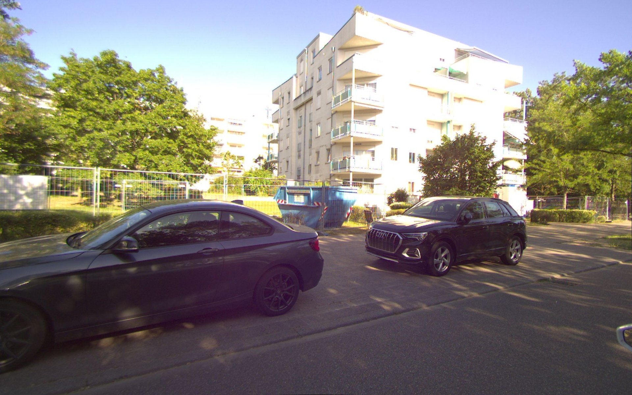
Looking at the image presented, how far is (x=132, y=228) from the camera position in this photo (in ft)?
11.6

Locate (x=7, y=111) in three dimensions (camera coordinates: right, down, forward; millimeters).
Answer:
(-16962, -4655, 17654)

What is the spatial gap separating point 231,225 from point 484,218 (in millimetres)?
5584

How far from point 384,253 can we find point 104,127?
20.4 meters

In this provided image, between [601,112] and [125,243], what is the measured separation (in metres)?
21.2

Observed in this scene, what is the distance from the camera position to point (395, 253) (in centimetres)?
660

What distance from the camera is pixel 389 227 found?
6.82 m

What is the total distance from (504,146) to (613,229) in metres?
19.0

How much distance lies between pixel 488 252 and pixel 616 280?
232 centimetres

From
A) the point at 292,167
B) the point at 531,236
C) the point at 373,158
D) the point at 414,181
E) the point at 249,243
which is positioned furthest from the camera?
the point at 292,167

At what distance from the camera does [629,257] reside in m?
9.66

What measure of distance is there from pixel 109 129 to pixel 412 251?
20526 millimetres

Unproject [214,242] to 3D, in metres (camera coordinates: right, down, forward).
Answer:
(-1.23, 0.49, 3.84)

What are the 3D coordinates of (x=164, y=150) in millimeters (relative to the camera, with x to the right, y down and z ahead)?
(-10686, -3259, 22453)

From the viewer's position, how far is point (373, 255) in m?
7.38

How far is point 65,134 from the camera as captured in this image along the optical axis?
70.3 ft

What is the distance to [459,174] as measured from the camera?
18.2 metres

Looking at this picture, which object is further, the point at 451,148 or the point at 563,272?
the point at 451,148

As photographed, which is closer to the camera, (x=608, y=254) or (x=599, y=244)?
(x=608, y=254)

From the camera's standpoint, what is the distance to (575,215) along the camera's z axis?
2382 cm

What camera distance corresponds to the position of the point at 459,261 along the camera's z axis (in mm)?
7837

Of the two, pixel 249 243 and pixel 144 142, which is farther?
pixel 144 142

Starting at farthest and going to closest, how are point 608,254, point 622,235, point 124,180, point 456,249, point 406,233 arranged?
point 124,180, point 622,235, point 608,254, point 456,249, point 406,233
